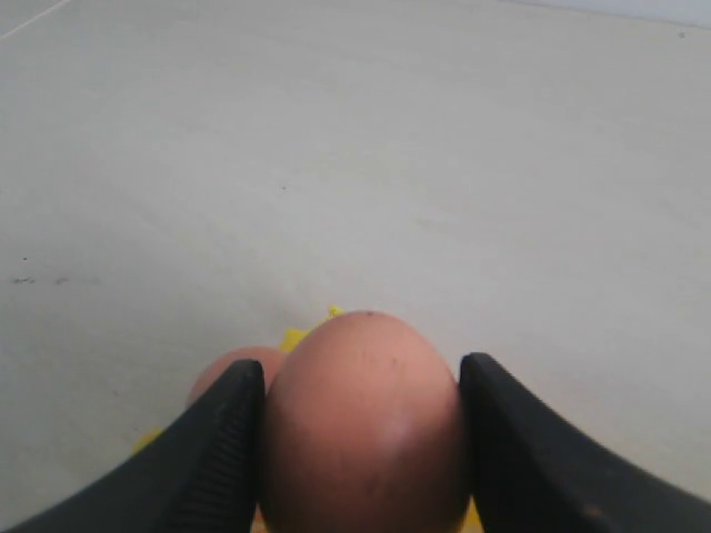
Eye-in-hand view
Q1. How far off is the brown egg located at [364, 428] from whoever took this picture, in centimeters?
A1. 9.3 cm.

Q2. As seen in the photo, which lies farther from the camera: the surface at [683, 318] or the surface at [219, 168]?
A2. The surface at [219, 168].

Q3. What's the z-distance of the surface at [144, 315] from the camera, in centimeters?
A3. 27.0 cm.

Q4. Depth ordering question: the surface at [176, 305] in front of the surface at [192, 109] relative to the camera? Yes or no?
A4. Yes.

